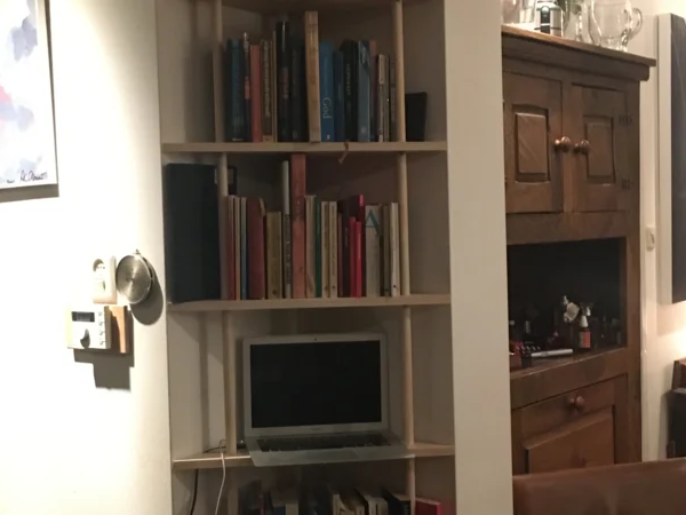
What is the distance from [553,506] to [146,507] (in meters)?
0.98

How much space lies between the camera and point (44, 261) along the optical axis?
81.1 inches

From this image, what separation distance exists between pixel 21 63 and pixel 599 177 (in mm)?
1668

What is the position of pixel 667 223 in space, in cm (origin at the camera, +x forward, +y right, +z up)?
(317, 118, 12)

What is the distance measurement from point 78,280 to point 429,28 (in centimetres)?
100

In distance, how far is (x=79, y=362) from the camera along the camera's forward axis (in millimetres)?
2002

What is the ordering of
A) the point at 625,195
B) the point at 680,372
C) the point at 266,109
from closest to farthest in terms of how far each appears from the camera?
the point at 266,109 < the point at 625,195 < the point at 680,372

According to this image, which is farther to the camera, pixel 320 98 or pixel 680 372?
pixel 680 372

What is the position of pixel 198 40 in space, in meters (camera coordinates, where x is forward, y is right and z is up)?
(1.88, -0.32, 0.48)

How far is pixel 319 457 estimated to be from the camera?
5.89 feet

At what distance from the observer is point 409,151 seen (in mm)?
1930

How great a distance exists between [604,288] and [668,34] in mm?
1026

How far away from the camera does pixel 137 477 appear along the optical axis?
1899 mm

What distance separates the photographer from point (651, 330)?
312 cm

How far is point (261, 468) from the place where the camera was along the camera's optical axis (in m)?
2.00

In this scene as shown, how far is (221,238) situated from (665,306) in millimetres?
2019

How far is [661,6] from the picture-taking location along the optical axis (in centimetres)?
322

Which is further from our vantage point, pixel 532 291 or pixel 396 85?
pixel 532 291

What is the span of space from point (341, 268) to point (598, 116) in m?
1.15

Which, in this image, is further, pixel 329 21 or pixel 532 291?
pixel 532 291

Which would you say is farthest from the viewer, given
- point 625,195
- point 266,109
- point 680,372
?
point 680,372

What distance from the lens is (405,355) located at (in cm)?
194

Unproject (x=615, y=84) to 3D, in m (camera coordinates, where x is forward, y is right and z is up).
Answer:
(2.68, 0.84, 0.54)
